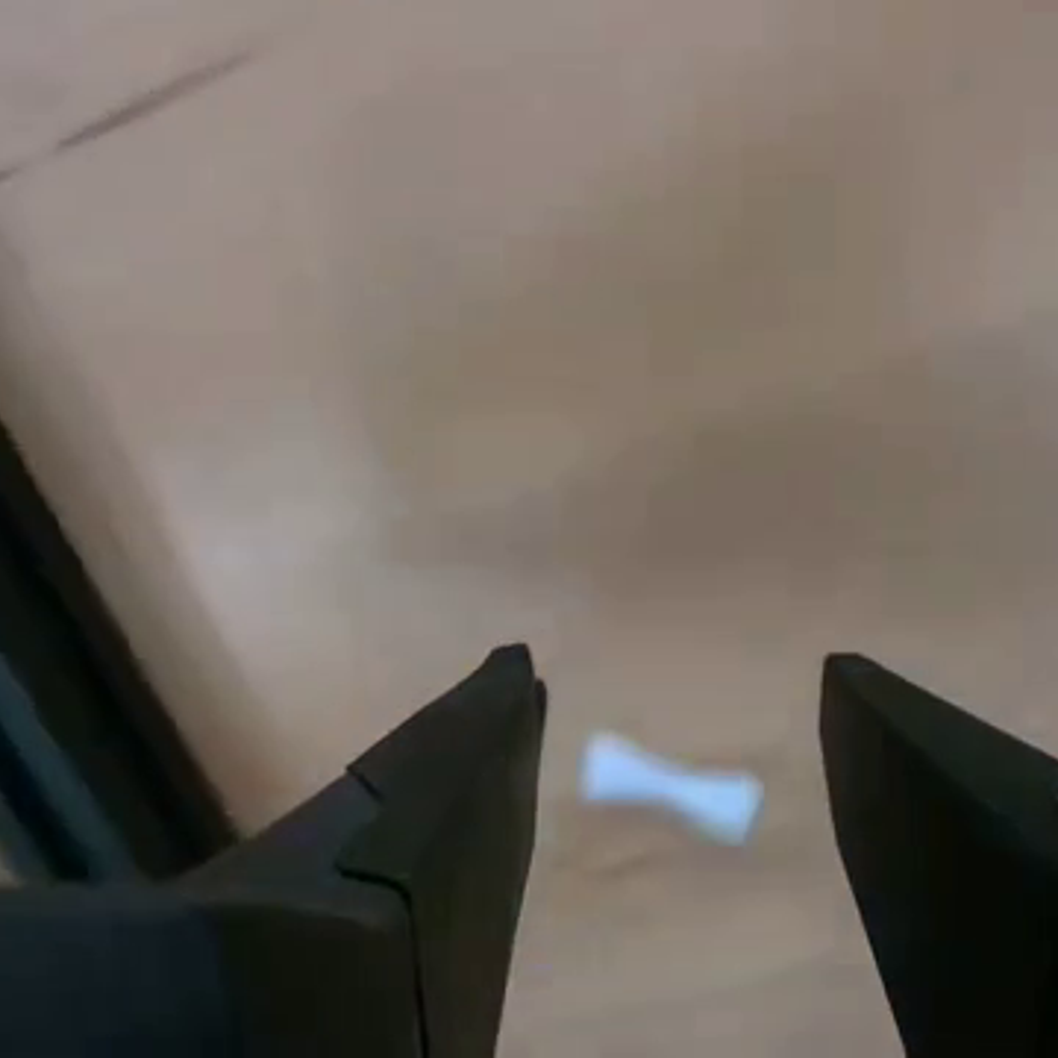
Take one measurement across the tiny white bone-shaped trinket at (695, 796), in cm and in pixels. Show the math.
Real size ≈ 2.6 cm
Opposite edges: (579, 762), (759, 816)
Size in pixels = sqrt((759 - 579)^2 + (816 - 762)^2) = 188 px
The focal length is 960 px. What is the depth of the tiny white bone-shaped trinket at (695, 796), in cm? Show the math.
Distance from the camera = focal length * real size / size in pixels = 960 * 2.6 / 188 = 13.3 cm
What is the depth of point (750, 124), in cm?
10.5
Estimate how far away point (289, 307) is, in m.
0.12
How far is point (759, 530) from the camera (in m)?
0.12
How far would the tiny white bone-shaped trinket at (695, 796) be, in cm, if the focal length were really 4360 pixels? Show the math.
Distance from the camera = focal length * real size / size in pixels = 4360 * 2.6 / 188 = 60.3 cm
